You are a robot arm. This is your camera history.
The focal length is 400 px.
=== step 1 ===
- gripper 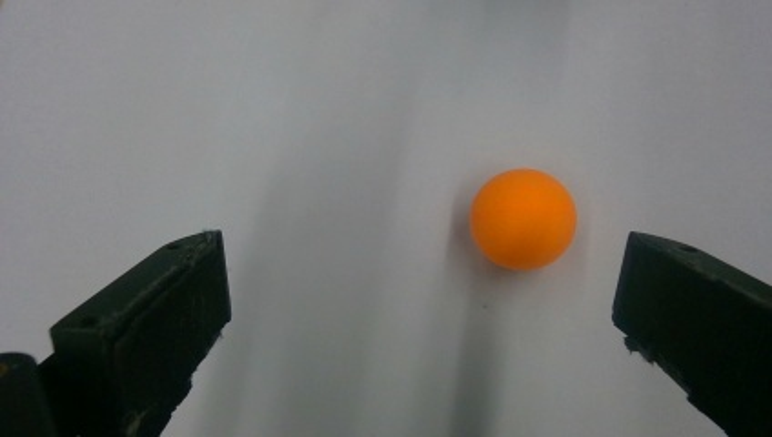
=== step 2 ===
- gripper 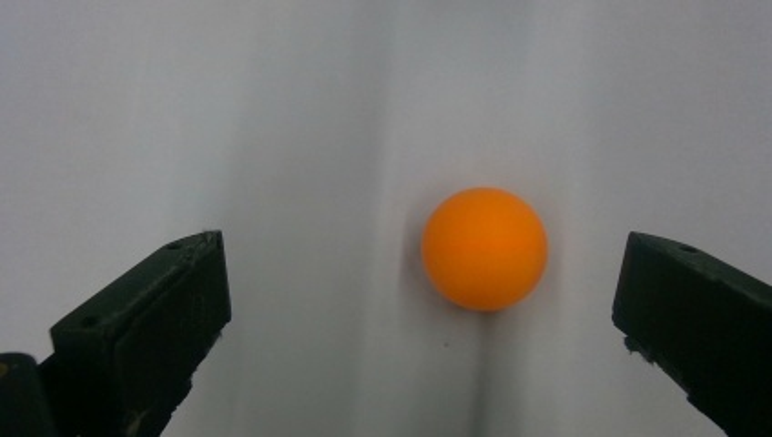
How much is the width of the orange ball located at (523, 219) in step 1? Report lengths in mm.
Roughly 39 millimetres.

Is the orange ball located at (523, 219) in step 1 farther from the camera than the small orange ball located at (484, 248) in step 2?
Yes.

